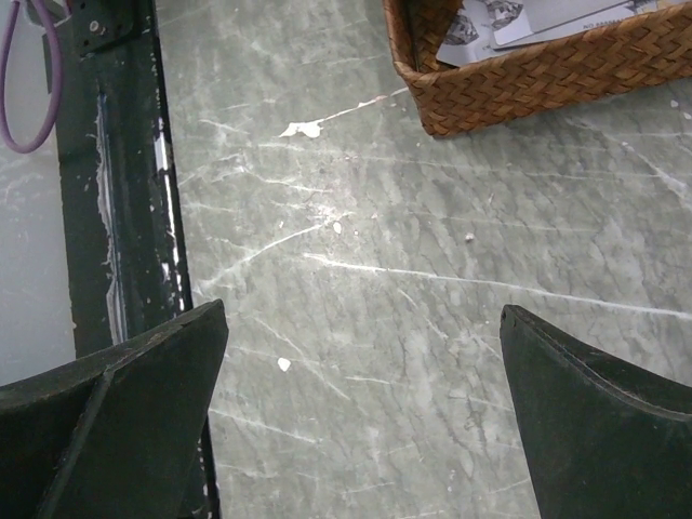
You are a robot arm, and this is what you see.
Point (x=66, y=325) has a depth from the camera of 427 mm.
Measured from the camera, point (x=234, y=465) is 353 mm away.
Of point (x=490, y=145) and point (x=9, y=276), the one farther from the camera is point (x=9, y=276).
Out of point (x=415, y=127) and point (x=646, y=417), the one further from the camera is point (x=415, y=127).
